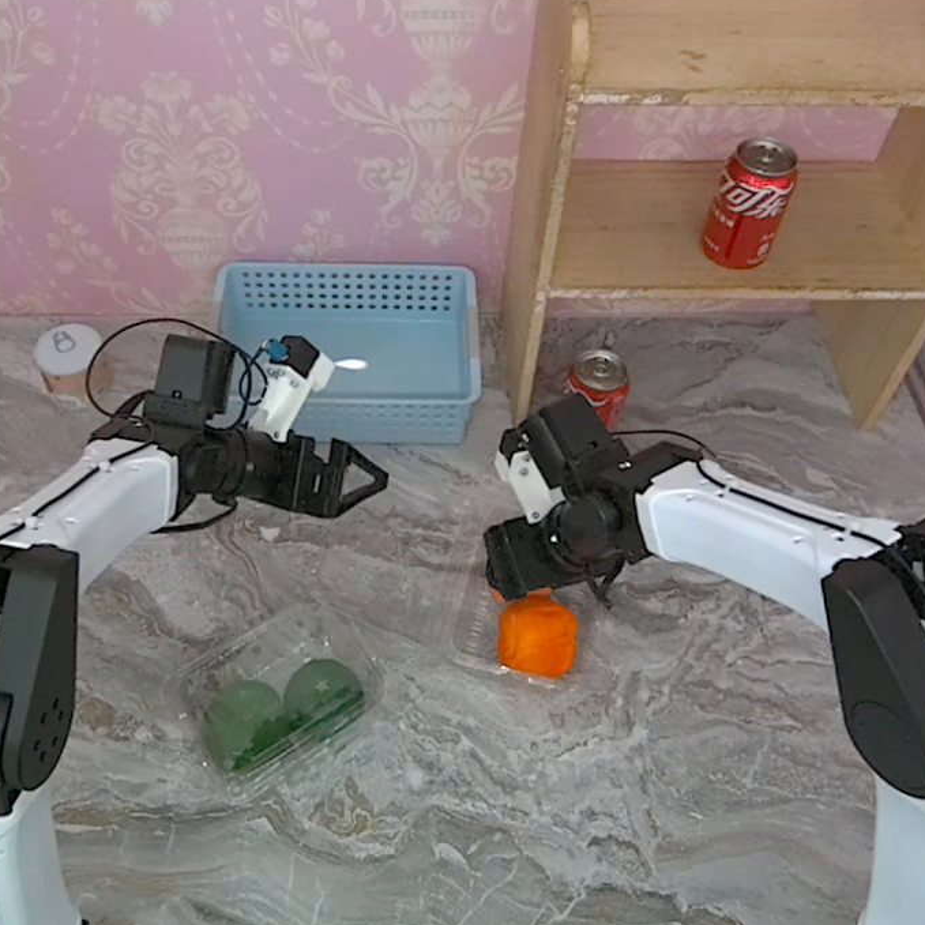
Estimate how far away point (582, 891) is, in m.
0.824
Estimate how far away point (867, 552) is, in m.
0.550
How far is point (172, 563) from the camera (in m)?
1.017
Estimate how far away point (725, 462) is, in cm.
109.8
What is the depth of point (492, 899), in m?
0.823
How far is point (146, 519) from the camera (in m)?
0.683
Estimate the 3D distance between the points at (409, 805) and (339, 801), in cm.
6.0
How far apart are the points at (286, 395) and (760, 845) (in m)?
0.550
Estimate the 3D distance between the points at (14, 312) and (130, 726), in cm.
58.8
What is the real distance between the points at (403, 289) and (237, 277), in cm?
19.5
